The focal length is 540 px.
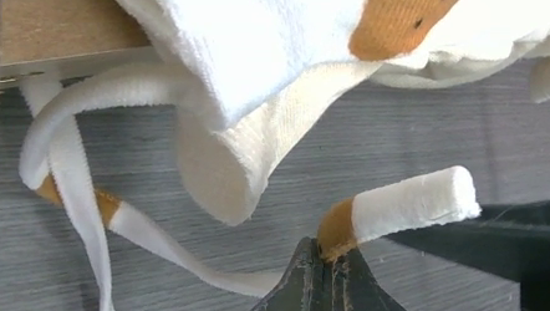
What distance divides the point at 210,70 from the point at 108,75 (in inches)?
1.31

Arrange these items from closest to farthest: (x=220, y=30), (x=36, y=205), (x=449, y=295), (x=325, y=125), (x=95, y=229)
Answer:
(x=220, y=30) < (x=95, y=229) < (x=36, y=205) < (x=325, y=125) < (x=449, y=295)

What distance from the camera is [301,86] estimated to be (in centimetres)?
14.1

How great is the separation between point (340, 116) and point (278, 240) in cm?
8.1

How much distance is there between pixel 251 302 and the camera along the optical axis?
0.26 m

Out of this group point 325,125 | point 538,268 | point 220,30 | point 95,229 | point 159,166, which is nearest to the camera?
point 220,30

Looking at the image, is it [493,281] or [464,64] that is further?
[493,281]

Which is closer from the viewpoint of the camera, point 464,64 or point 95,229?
point 464,64

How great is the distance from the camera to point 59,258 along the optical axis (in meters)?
0.22

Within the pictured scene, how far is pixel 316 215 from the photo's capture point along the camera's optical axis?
0.29 meters

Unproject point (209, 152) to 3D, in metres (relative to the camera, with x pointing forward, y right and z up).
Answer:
(0.139, -0.016, 0.001)

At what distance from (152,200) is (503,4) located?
0.537 ft

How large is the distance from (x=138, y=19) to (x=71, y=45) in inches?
0.56

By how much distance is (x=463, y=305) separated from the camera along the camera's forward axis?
338 millimetres

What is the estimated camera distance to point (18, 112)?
22.1 cm

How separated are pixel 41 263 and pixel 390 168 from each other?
19.2cm

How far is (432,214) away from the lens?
100 mm

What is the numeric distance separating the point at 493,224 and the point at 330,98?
59mm

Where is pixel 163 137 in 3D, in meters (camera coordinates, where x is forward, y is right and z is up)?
(0.250, -0.049, 0.008)

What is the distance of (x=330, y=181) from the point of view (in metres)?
0.29

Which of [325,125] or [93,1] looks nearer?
[93,1]

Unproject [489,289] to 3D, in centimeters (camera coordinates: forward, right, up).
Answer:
(35.4, 14.9, -9.3)

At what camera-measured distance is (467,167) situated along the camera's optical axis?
35.8 cm
